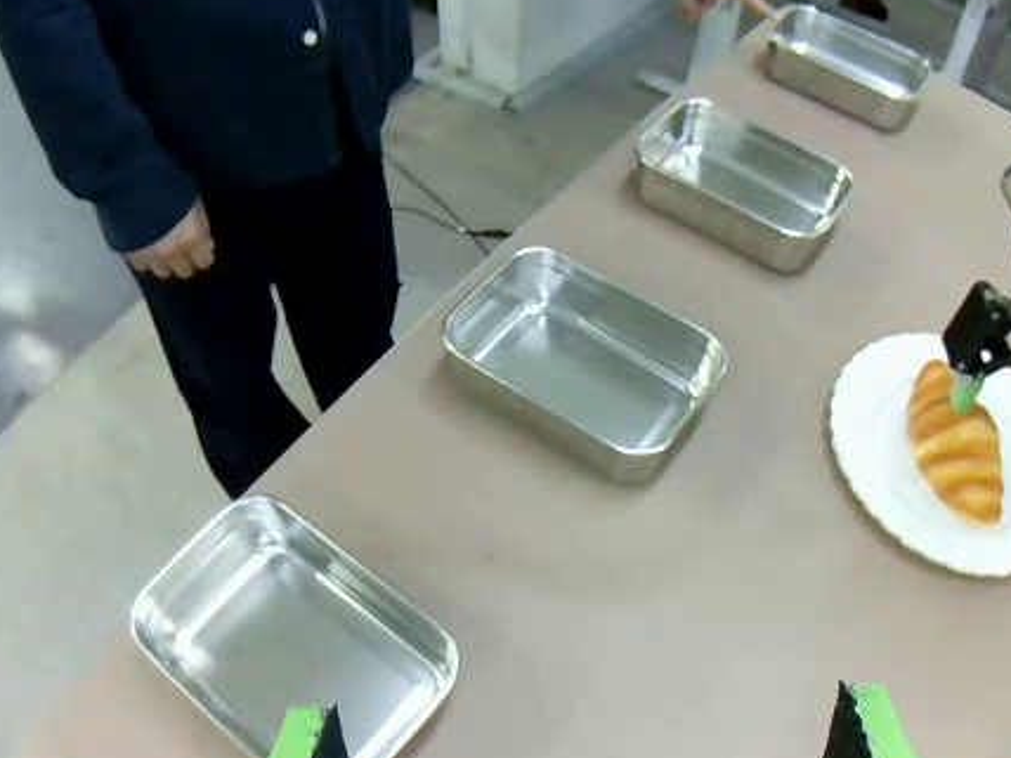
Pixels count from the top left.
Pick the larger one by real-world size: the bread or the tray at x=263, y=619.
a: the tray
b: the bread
a: the tray
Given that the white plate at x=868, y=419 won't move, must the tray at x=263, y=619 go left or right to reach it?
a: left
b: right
b: right
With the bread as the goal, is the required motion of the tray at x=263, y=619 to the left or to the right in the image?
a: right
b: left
a: right
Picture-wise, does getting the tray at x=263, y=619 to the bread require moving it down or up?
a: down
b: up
b: up
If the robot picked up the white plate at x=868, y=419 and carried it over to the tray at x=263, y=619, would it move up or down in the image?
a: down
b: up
a: down
